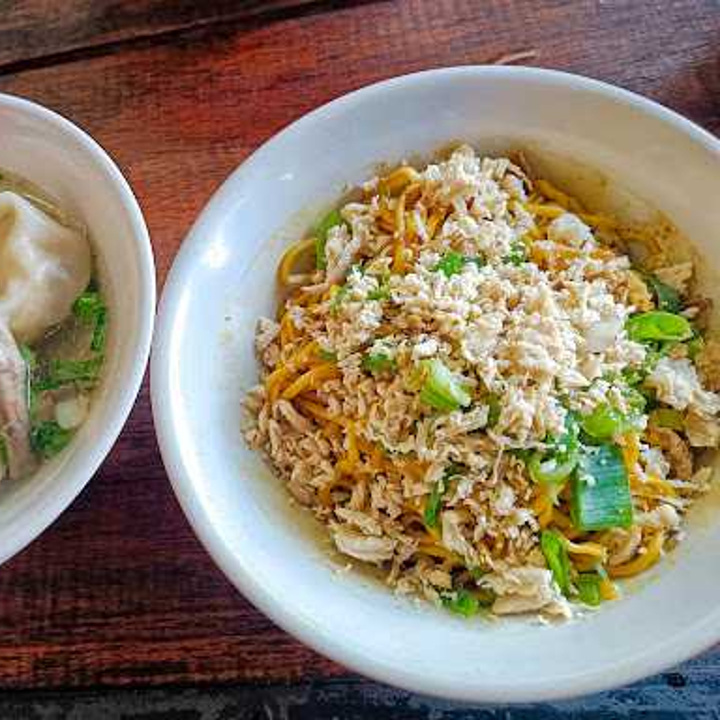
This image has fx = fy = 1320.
Q1. Please tell me whether pixel column 190, row 145 or pixel column 578, row 565 is farther from the camera.
A1. Pixel column 190, row 145.

Q2. Please tell me whether pixel column 242, row 143 or pixel column 426, row 432 is farther from the camera.
A2. Pixel column 242, row 143.

Q3. Let me know the depth of the chopped green onion located at column 600, row 490. In m, please.
A3. Approximately 0.379 meters.

